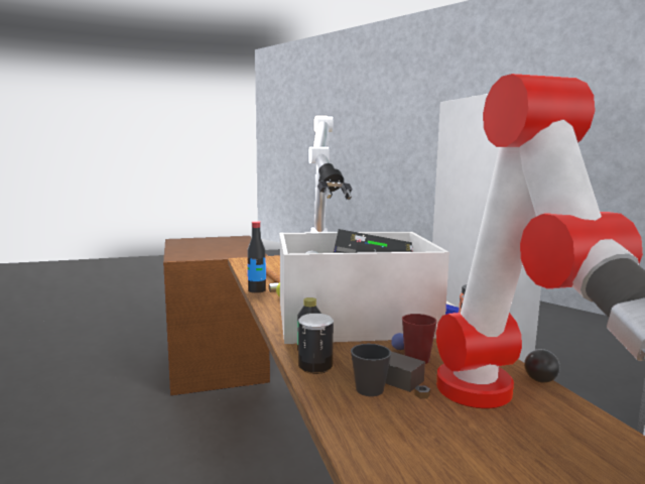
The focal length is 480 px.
**Camera distance of the can at pixel (x=315, y=343)? In centimetres, please.**
98.1

**Determine the distance from the ball at pixel (x=542, y=365) to the can at pixel (x=315, y=343). In centimetres, please.**
45.2

**dist the spot at (x=285, y=307) to the cup at pixel (x=370, y=370)? In centimetres, please.**
31.2

**At what distance from the camera does the ball at pixel (x=542, y=365) appear? In centimetres, please.**
94.2

**Quick one: depth of the cup at pixel (x=370, y=370)? In centimetres, please.**
88.9

**Camera distance of the spot at (x=515, y=375)? In centimetres, please.**
100.1

**Which is closer: the spot at (x=285, y=307), the spot at (x=375, y=348)?**
spot at (x=375, y=348)

**Distance, the spot at (x=306, y=289) to the spot at (x=537, y=311)? In centimetres, please.**
160.6

